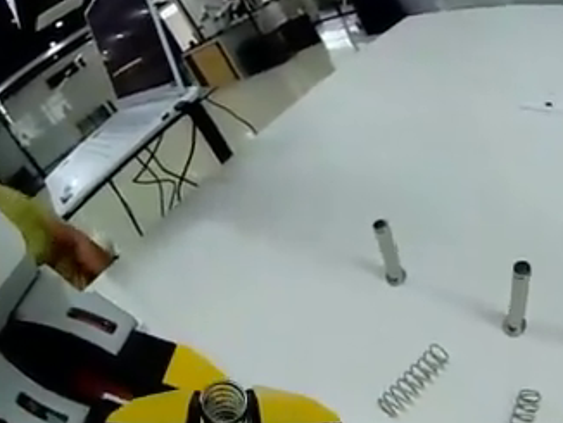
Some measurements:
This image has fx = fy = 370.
Query: Okay, the point at [398, 280] versus the point at [182, 9]: which one's closer to the camera?
Result: the point at [398, 280]
Query: Okay, the point at [14, 313] versus the point at [330, 90]: which one's closer to the camera?
Result: the point at [14, 313]
Query: Okay, the point at [189, 9] versus the point at [458, 280]: which one's closer to the camera?
Result: the point at [458, 280]
Query: please estimate depth for the point at [76, 52]
Use millimeters.
Result: approximately 4805 mm
